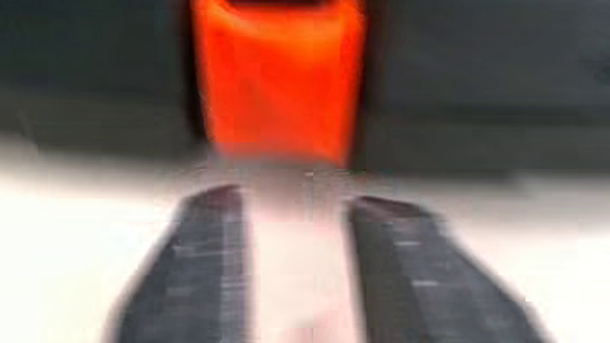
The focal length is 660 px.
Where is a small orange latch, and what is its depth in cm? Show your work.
Location: (280, 67)
Edge pixels: (198, 65), (361, 75)
Apparent size = √((361 − 198)² + (75 − 65)²) = 163 px
True size ≈ 3.1 cm
Distance from the camera = focal length × true size ÷ apparent size = 660 × 3.1 ÷ 163 = 12.6 cm
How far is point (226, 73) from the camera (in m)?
0.12
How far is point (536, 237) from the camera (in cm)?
14.1
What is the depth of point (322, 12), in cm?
12.0
